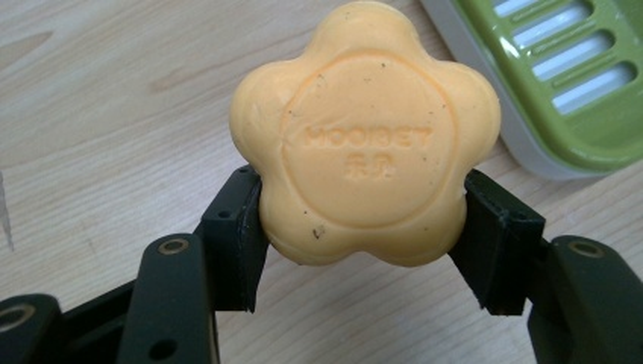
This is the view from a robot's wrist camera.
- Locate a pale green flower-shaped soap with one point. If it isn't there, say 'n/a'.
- n/a
- Is a flower-shaped orange soap visible? True or false?
- true
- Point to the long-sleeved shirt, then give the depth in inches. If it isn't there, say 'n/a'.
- n/a
- Is the spot at pixel (375, 69) at less than 4.2 inches from the camera? True or false?
- true
